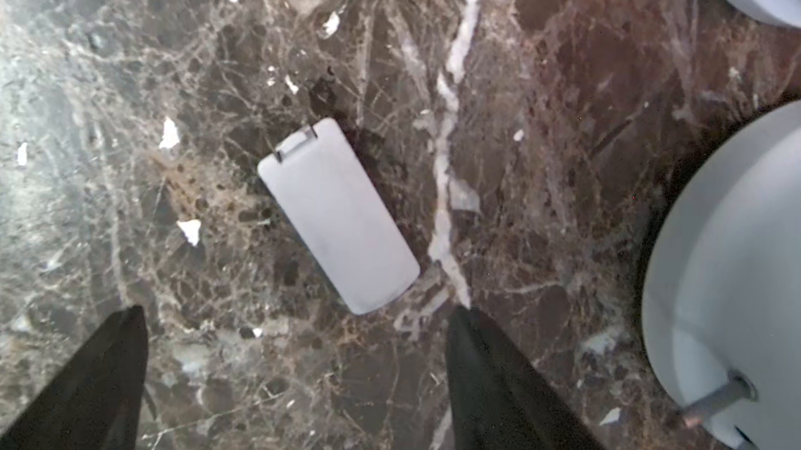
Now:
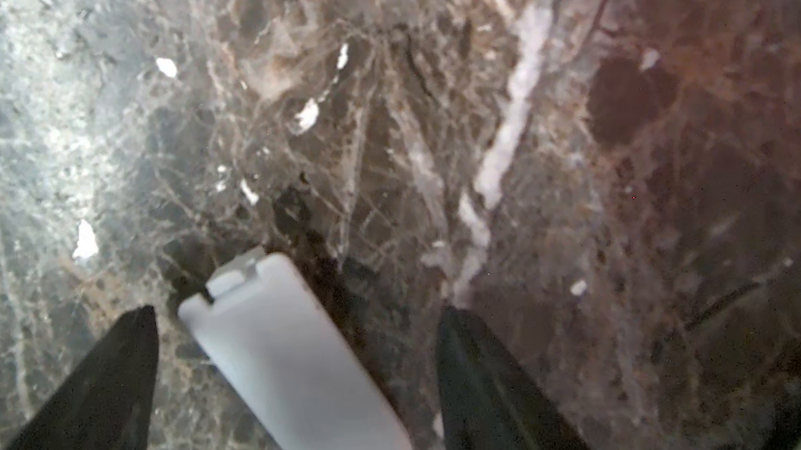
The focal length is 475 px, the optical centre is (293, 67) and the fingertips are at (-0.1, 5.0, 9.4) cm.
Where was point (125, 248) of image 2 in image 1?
[199, 136]
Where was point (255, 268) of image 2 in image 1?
[313, 130]
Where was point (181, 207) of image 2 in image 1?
[242, 100]
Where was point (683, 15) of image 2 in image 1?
out of view
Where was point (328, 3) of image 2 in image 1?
out of view
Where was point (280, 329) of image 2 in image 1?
[323, 176]
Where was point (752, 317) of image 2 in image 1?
[628, 145]
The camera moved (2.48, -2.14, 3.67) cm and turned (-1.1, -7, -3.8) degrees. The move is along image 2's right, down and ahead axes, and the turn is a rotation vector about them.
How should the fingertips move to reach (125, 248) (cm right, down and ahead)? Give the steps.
In image 1: (199, 136)
Lens distortion: small
With the camera's turn undone = (199, 136) rotated by (1.1, 7, 3.8) degrees = (254, 121)
Shift in x = 254 - 125 = 129 px
Pixels from centre = 254 - 293 = -39 px
Depth = (focal length · move right - pixels from centre · move ahead) / shift = (475 · 2.48 - (-39) · 3.67) / 129 = (1178 - (-143.13)) / 129 = 1321.13 / 129 = 10.2 cm
Right of the camera ≈ -3.6 cm
Down from the camera ≈ 3.6 cm
From the fingertips = (right, down, depth) - fingertips = (-3.6, 3.6, 10.2) - (-0.1, 5.0, 9.4) = (-3.5, -1.4, 0.8) cm
Between the fingers? maybe
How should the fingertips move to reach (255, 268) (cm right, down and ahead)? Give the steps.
In image 1: (313, 130)
Lens distortion: small
With the camera's turn undone = (313, 130) rotated by (1.1, 7, 3.8) degrees = (368, 125)
Shift in y = 125 - 268 = -143 px
Pixels from centre = 125 - 67 = 58 px
Depth = (focal length · move down - pixels from centre · move ahead) / shift = (475 · (-2.14) - 58 · 3.67) / (-143) = (-1016.5 - 212.86) / (-143) = -1229.36 / (-143) = 8.6 cm
Right of the camera ≈ -0.7 cm
Down from the camera ≈ 3.4 cm
From the fingertips = (right, down, depth) - fingertips = (-0.7, 3.4, 8.6) - (-0.1, 5.0, 9.4) = (-0.6, -1.6, -0.8) cm
Between the fingers? no
